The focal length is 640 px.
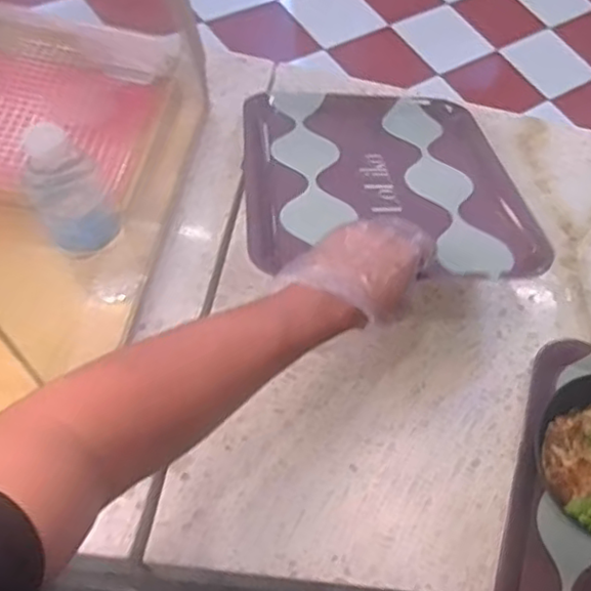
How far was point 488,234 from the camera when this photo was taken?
0.707 metres

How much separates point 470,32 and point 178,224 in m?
2.272

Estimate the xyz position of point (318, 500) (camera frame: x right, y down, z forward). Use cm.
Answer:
(2.6, 21.1, 64.8)

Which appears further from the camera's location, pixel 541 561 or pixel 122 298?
pixel 122 298

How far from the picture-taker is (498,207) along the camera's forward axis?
0.737 meters

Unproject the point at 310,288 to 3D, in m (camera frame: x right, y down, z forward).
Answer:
(0.017, -0.004, 0.543)

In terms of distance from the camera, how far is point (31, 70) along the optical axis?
0.856 m

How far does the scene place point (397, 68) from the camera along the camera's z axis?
2.523m

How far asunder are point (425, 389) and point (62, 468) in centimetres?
42.0

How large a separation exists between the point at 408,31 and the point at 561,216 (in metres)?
2.025

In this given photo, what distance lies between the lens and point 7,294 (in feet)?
2.465

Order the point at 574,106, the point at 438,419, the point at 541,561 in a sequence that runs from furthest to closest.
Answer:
the point at 574,106, the point at 438,419, the point at 541,561

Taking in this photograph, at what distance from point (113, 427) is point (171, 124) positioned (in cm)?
53.0

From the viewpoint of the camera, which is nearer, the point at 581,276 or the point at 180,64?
the point at 581,276

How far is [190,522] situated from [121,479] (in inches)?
8.81

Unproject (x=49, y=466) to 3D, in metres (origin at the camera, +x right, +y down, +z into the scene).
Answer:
(-0.137, 0.101, 0.397)

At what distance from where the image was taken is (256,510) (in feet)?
2.116

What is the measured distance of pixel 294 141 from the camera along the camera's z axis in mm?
863

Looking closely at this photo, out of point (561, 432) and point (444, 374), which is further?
point (444, 374)

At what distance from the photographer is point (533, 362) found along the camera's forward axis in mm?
732

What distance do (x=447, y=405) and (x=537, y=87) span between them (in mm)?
2181

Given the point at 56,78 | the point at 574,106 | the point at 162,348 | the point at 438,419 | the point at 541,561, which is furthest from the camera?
the point at 574,106

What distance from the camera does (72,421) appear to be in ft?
1.348
